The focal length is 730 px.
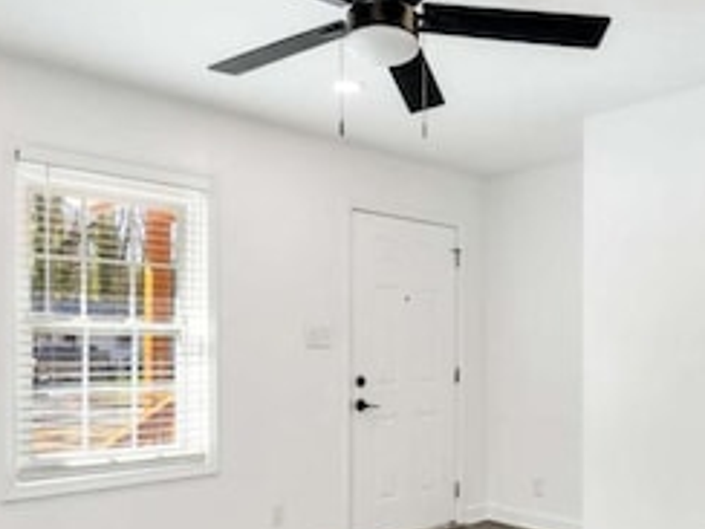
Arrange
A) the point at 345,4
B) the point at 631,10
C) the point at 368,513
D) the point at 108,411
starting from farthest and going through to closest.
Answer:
1. the point at 368,513
2. the point at 108,411
3. the point at 631,10
4. the point at 345,4

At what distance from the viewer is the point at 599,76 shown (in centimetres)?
354

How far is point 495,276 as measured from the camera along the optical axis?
5489mm

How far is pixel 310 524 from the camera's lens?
4.35m

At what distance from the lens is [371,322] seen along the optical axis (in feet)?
15.8

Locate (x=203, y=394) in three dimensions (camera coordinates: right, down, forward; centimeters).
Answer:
(-80, 73, 405)

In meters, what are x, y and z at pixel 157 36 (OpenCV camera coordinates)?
(-0.79, -0.93, 3.30)

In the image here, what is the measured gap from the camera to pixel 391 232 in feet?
16.4

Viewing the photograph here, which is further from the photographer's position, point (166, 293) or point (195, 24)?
point (166, 293)

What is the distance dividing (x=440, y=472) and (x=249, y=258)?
211 centimetres

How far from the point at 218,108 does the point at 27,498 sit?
221 centimetres

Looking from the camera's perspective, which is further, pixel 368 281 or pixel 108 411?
pixel 368 281

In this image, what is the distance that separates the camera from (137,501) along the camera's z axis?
3.73 meters

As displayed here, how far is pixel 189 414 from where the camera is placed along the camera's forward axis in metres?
4.04

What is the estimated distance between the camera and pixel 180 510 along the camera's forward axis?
3862 millimetres

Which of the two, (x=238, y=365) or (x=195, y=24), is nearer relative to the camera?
(x=195, y=24)

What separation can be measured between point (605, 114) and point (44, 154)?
2.86 metres

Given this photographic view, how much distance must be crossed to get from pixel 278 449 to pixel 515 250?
230 centimetres

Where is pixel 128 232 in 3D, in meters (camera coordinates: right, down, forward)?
(-1.12, -0.13, 3.92)

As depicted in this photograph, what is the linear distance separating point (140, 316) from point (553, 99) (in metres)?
2.42

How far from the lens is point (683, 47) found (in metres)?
3.19

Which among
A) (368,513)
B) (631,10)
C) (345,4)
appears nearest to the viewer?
(345,4)

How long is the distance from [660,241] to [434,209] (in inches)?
74.1
